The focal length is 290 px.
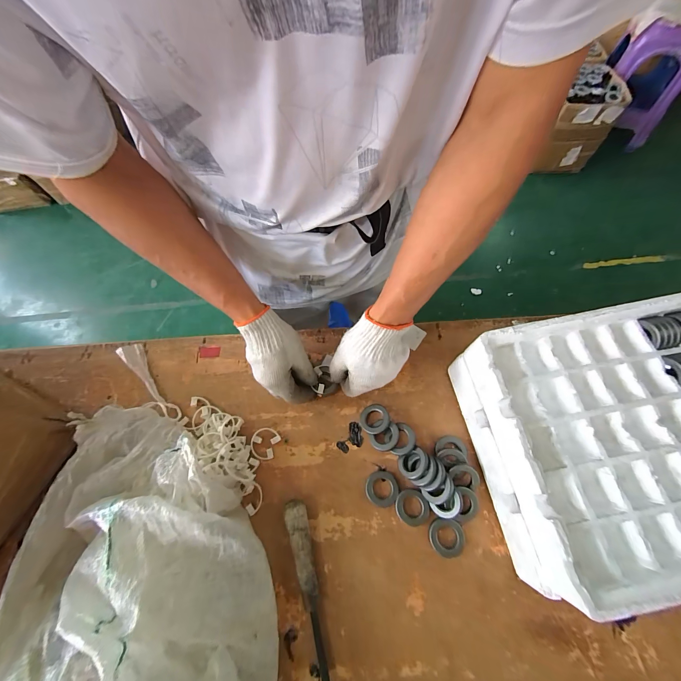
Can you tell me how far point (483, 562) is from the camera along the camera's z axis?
377 millimetres

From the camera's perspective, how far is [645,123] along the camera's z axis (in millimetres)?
1610

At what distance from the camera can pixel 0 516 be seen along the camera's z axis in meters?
0.368

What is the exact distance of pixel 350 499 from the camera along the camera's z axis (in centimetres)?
40.7

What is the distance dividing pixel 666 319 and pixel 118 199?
64.9 centimetres

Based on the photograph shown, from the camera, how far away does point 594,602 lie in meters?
0.268

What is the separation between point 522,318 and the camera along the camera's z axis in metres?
0.500

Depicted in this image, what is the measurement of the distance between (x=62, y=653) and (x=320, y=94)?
600mm

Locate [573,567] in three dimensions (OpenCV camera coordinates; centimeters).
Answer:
(22.1, 21.5, 27.9)

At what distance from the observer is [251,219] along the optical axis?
1.085ft

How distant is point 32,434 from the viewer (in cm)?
37.0

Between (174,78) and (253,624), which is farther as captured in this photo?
(253,624)

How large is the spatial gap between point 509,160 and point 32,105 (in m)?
0.346

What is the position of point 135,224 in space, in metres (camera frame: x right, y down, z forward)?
(-0.205, -0.116, 0.295)

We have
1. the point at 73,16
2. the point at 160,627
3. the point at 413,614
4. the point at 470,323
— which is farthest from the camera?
the point at 470,323

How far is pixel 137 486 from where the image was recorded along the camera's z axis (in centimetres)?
37.7

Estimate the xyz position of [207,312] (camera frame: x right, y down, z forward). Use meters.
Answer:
(-0.598, -0.127, 1.331)

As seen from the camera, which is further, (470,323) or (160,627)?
(470,323)

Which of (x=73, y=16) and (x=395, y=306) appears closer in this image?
(x=73, y=16)

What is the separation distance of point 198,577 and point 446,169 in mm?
489

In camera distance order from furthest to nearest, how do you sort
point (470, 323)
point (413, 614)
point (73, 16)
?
point (470, 323)
point (413, 614)
point (73, 16)

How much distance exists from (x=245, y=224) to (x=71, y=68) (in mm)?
164

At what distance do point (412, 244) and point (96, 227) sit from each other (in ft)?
6.307
